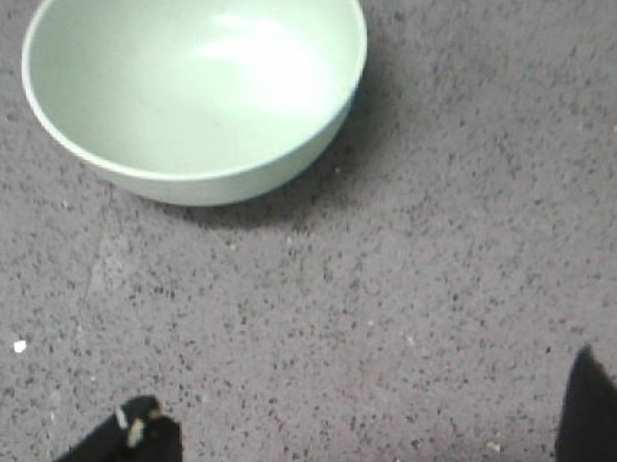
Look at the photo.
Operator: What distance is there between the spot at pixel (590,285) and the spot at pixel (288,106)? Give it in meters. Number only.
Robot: 0.156
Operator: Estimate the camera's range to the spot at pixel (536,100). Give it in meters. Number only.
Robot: 0.334
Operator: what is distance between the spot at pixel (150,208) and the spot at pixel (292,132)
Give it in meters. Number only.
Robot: 0.072
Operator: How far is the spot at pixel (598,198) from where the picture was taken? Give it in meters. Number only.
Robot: 0.305
